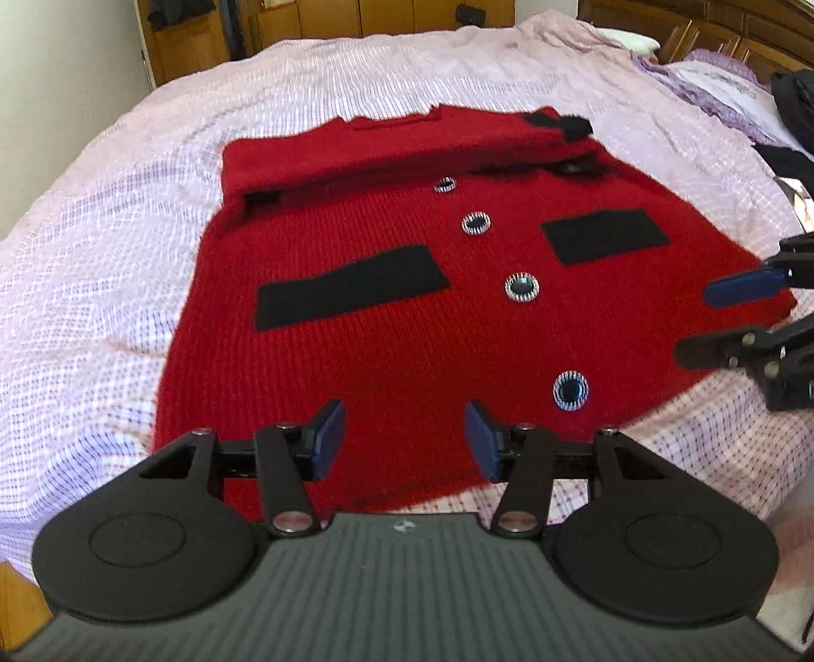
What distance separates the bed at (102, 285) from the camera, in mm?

260 millimeters

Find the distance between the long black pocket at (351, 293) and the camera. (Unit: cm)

23 centimeters

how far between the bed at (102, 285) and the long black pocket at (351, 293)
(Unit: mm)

247 millimeters

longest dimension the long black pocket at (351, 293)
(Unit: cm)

12 centimeters

